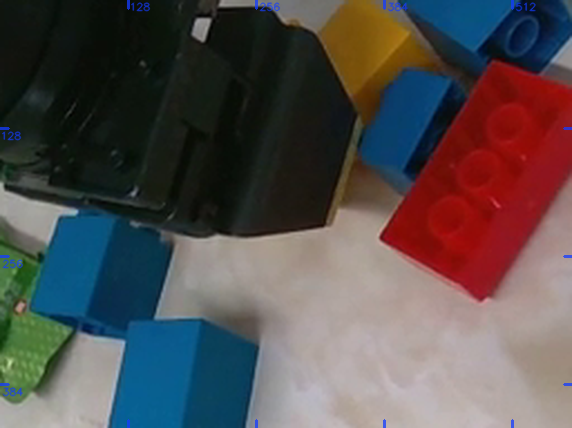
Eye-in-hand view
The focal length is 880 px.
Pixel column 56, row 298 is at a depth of 32.3 cm.
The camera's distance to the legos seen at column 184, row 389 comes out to 27.2 cm.
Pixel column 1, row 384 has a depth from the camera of 35.3 cm.
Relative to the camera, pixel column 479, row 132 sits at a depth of 25.9 cm.
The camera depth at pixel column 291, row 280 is 30.6 cm.
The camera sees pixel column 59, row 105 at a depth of 22.0 cm.
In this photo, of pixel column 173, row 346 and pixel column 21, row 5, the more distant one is pixel column 173, row 346.
